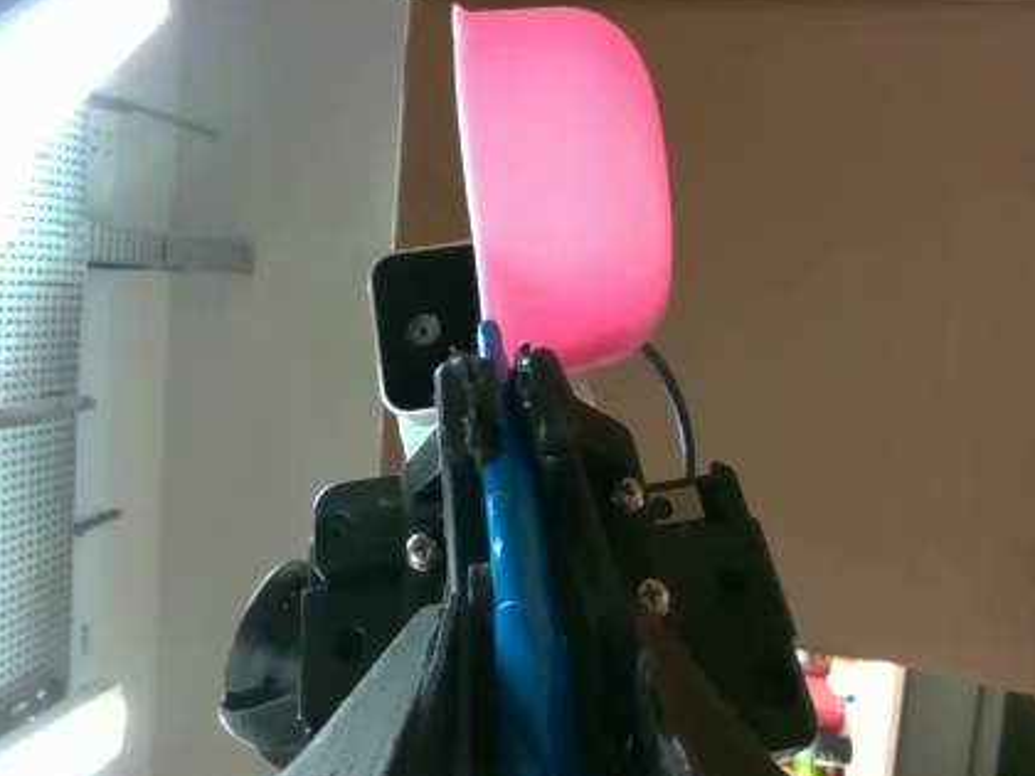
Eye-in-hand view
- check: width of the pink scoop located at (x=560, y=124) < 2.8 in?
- Yes
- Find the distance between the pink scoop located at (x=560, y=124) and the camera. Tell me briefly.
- 5 in.
